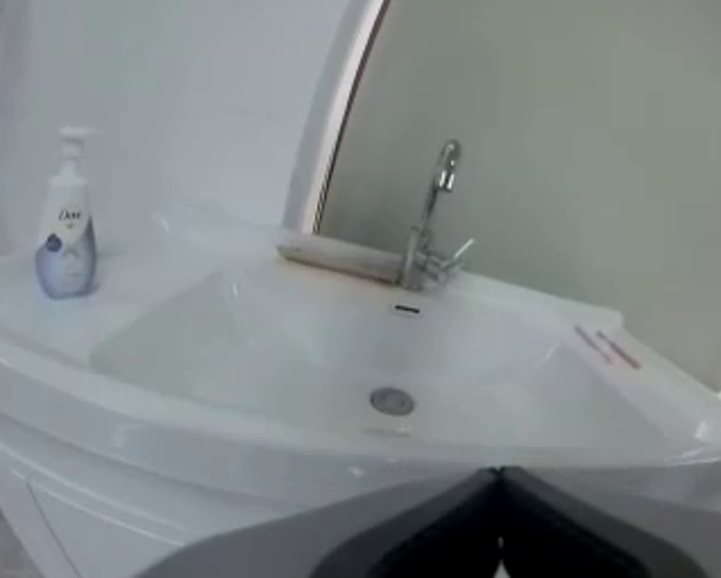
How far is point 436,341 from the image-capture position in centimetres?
56.4

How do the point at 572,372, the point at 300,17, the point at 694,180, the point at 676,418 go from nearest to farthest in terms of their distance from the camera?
the point at 676,418, the point at 572,372, the point at 300,17, the point at 694,180

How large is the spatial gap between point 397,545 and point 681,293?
1.160m

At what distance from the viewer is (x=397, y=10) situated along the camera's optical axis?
26.44 inches

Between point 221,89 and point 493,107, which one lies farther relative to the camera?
point 493,107

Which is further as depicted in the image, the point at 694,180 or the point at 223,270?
the point at 694,180

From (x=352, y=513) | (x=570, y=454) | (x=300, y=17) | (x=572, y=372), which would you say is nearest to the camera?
(x=352, y=513)

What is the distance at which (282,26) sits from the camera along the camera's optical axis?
57.1cm

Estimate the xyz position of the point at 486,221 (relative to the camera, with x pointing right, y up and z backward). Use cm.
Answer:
(28.5, 16.5, -75.7)

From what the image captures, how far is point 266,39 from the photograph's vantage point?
1.906 ft

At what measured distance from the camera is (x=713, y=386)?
79.7 cm

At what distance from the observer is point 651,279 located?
0.732m

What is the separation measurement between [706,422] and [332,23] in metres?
0.899

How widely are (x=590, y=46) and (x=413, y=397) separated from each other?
2.966 feet

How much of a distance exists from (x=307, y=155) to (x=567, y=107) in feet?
1.977

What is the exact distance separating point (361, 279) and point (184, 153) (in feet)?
1.382

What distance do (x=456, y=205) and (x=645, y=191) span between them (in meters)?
0.525

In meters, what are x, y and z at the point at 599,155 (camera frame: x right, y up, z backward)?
(0.563, 0.353, -0.676)

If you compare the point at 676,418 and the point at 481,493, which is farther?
the point at 676,418

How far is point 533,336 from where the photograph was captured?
0.578m

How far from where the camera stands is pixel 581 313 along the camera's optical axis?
2.097 feet

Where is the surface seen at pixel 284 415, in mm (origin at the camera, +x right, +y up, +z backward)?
(-104, -161, -447)

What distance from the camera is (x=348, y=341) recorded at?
567 millimetres
